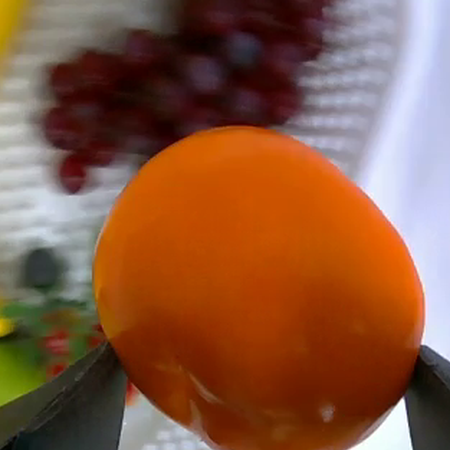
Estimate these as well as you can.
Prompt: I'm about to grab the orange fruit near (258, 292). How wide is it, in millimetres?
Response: 78

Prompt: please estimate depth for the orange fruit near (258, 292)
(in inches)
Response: 4.5

